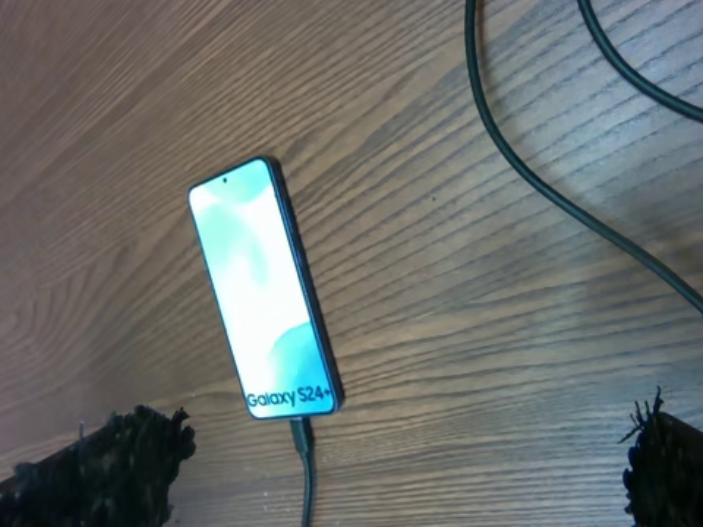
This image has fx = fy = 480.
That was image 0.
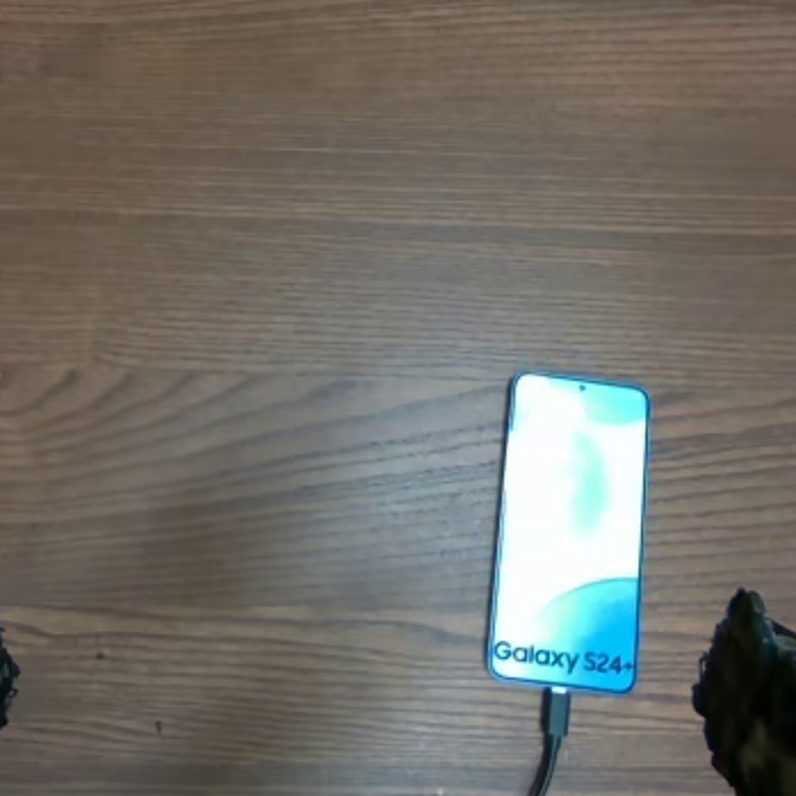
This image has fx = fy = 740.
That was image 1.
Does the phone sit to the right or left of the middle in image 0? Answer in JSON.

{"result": "left"}

